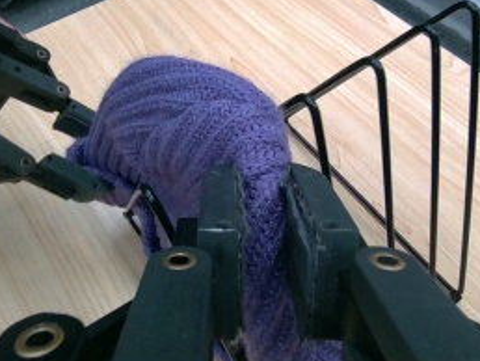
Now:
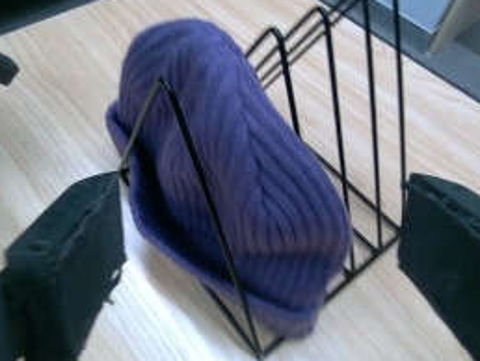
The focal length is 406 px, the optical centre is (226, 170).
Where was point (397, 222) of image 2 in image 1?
[453, 284]
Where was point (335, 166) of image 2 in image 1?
[379, 209]
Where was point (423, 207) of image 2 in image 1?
on the gripper
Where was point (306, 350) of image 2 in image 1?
out of view
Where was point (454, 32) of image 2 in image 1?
out of view
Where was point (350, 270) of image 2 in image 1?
hidden
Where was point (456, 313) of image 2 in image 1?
on the gripper
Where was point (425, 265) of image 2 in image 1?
on the gripper
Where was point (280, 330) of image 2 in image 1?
out of view
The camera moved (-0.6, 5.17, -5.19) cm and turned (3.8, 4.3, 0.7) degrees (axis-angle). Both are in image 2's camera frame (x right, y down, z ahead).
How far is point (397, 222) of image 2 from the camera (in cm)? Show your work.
Match in image 1: (453, 284)
Lens distortion: small
Without the rotation = (453, 284) rotated by (-3.8, -4.3, -0.7) degrees = (420, 306)
Shift in y = 306 − 222 = 84 px
Pixels from centre = 306 − 170 = 136 px
Depth = (focal length × move down − pixels from centre × move ahead) ÷ shift = (406 × 5.17 − 136 × (-5.19)) ÷ 84 = (2099.02 − (-705.84)) ÷ 84 = 2804.86 ÷ 84 = 33.4 cm
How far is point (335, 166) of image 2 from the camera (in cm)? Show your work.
Match in image 1: (379, 209)
Lens distortion: small
Without the rotation = (379, 209) rotated by (-3.8, -4.3, -0.7) degrees = (347, 233)
Shift in y = 233 − 166 = 67 px
Pixels from centre = 233 − 170 = 63 px
Depth = (focal length × move down − pixels from centre × move ahead) ÷ shift = (406 × 5.17 − 63 × (-5.19)) ÷ 67 = (2099.02 − (-326.97)) ÷ 67 = 2425.99 ÷ 67 = 36.2 cm
